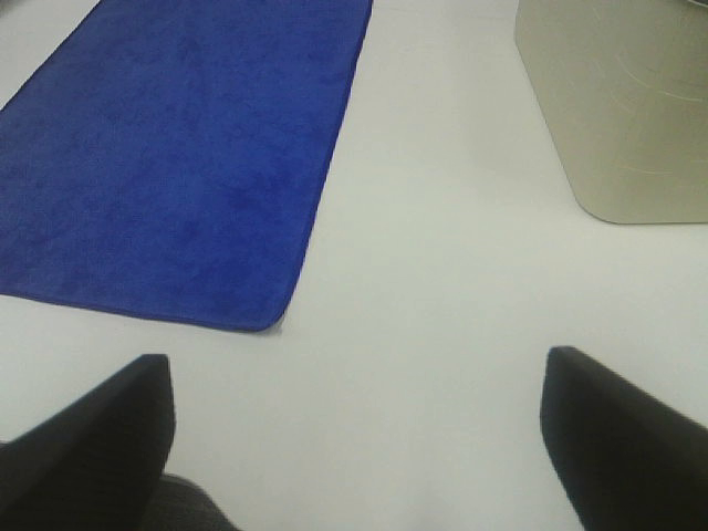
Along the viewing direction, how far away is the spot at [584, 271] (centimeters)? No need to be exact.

~39 centimeters

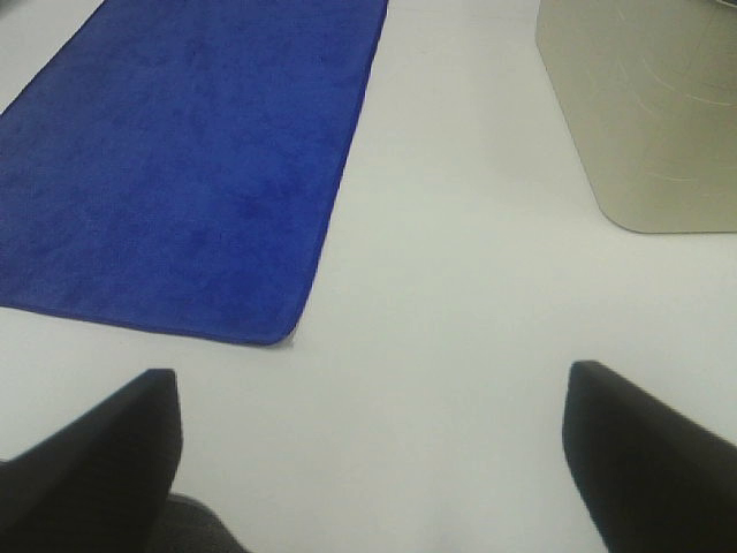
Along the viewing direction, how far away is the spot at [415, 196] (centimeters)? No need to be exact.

~43 centimeters

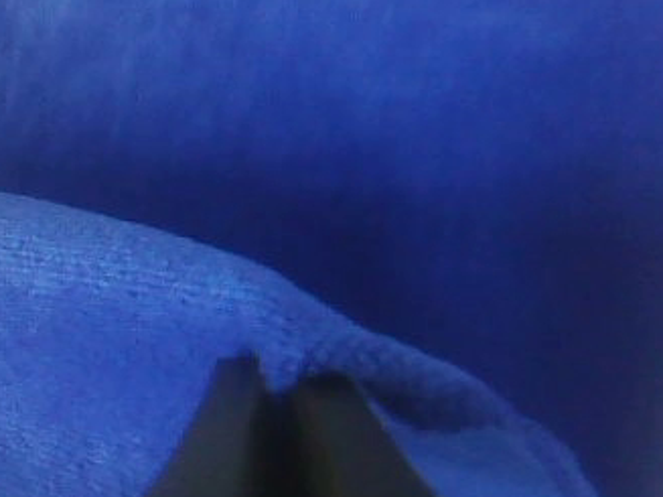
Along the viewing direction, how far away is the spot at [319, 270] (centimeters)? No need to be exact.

~24 centimeters

